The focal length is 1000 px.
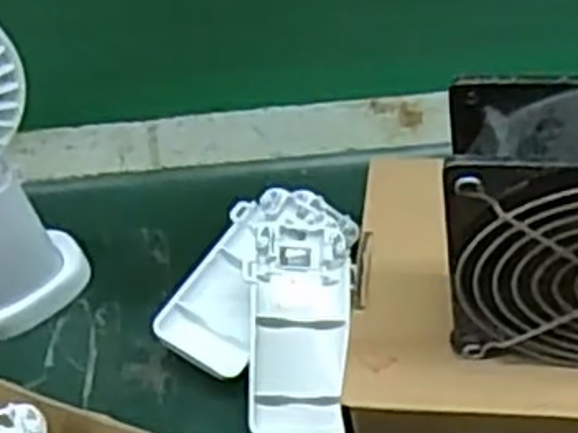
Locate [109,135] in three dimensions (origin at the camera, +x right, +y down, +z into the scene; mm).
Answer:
(-95, -43, 555)

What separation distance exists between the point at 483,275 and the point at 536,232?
3.2 cm

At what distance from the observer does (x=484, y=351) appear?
1.283 ft

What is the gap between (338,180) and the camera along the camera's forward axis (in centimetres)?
51.8

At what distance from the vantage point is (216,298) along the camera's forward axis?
0.460 meters

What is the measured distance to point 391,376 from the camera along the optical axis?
0.394 metres

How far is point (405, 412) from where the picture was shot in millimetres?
393

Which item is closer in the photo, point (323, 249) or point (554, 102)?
point (554, 102)

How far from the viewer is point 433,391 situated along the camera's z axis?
1.291 feet

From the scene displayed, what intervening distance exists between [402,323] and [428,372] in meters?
0.025

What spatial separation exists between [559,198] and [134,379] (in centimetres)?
23.6

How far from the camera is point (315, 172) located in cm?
52.3

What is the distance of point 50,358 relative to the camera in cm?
48.3

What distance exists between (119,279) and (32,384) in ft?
0.215

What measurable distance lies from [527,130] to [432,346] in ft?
0.370

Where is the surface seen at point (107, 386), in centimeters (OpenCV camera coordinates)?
(-8.2, 7.8, 46.7)

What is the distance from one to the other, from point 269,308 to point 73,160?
6.35 inches

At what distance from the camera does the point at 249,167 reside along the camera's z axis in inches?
20.99

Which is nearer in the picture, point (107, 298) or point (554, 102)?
point (554, 102)

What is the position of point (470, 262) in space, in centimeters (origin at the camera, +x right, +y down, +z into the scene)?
(6.2, 1.6, 34.1)
